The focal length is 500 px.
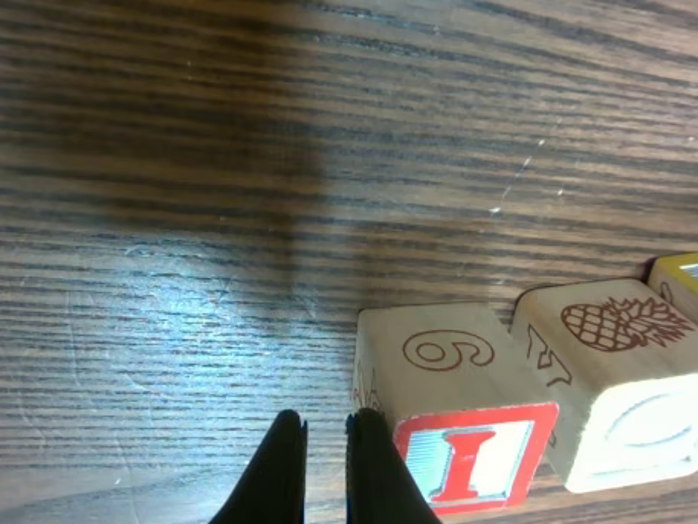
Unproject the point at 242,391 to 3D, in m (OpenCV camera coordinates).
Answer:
(-0.025, 0.030, 0.113)

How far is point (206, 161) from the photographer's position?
8.5 centimetres

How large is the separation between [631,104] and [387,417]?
73 millimetres

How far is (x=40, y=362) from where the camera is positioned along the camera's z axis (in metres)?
0.10

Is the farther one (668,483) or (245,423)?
(668,483)

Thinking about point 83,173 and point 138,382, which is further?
point 138,382

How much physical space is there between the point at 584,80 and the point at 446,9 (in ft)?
0.10

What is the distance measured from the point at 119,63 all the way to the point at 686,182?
111 mm

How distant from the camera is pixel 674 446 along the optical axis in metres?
0.10

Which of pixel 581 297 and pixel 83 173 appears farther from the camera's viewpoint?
pixel 581 297

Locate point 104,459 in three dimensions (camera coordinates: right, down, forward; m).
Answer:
(-0.059, 0.048, 0.116)

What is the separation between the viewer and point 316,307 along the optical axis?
0.10 meters

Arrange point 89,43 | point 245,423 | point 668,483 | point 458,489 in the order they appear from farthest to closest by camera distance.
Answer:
point 668,483, point 245,423, point 458,489, point 89,43

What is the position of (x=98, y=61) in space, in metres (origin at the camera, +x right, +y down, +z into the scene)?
(-0.039, -0.031, 0.074)

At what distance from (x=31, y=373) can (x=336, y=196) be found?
74mm

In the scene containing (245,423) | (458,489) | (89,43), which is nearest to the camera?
(89,43)

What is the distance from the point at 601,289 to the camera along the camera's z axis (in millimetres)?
112

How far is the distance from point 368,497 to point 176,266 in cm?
5.5

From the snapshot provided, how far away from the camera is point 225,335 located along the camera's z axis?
0.10 meters

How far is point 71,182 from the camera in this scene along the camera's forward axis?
0.270 feet

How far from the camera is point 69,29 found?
71 mm

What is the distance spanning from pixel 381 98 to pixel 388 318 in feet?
0.15

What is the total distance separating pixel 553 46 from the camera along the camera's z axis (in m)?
0.09
